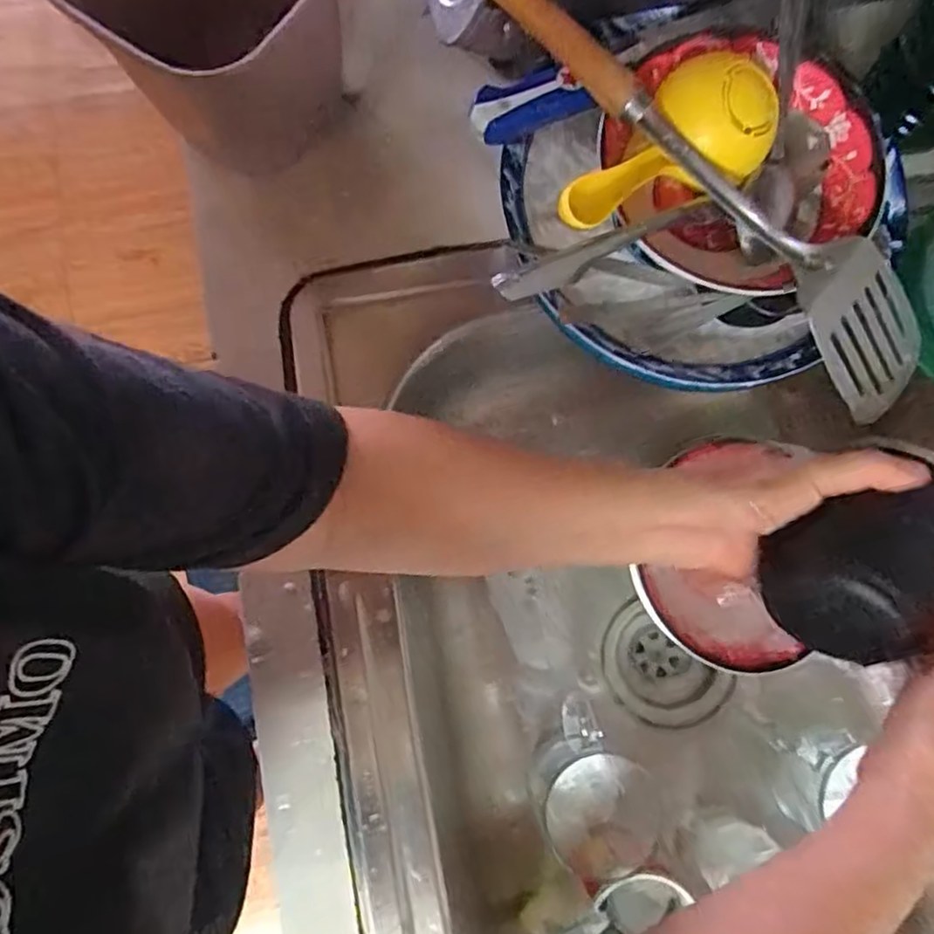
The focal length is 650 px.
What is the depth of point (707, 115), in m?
0.357
